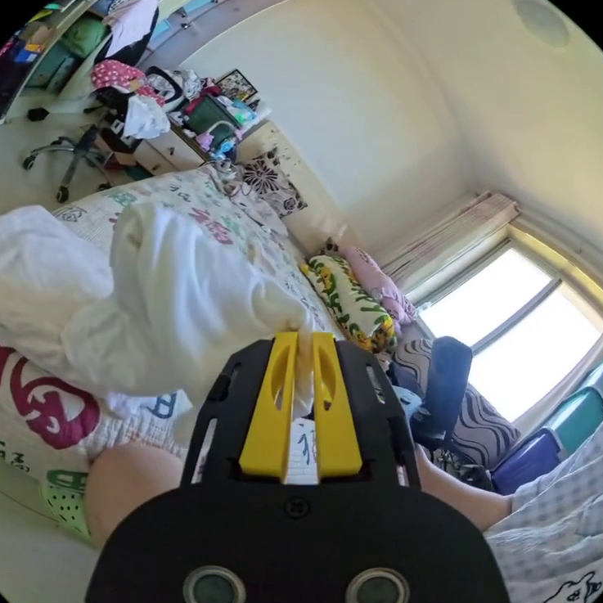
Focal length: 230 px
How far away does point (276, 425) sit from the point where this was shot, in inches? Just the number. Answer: 2.7
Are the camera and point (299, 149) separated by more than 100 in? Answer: no
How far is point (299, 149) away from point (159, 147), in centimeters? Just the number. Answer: 124.7
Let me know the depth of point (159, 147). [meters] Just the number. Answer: 1.274
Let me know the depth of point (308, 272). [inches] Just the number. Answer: 68.0
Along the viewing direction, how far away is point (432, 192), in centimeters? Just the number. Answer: 234.6
